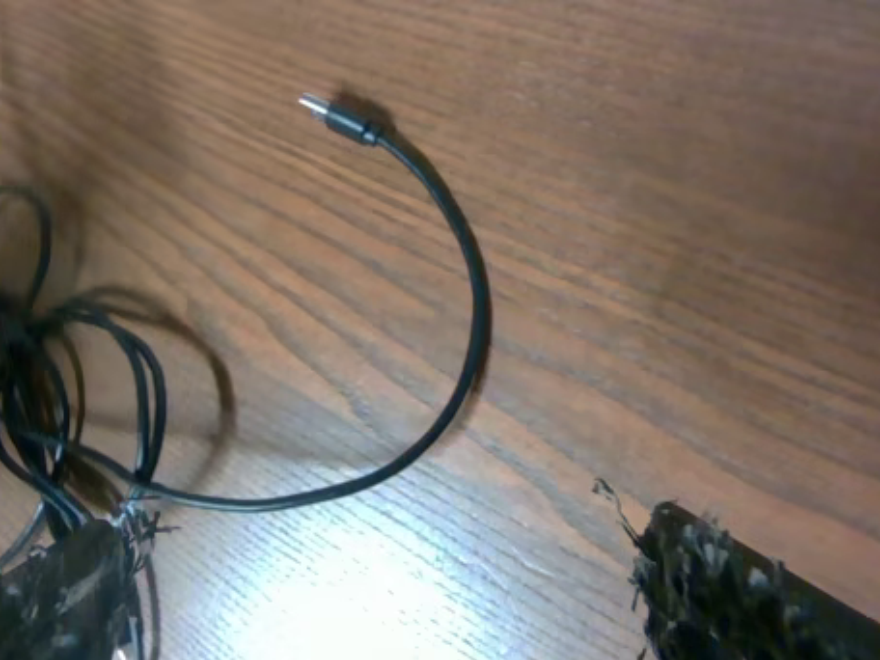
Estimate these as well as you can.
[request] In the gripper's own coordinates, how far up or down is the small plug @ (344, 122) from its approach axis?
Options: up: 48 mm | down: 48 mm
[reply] up: 48 mm
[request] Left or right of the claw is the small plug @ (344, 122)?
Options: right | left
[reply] left
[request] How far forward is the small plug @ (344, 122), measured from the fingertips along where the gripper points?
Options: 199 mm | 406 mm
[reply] 199 mm
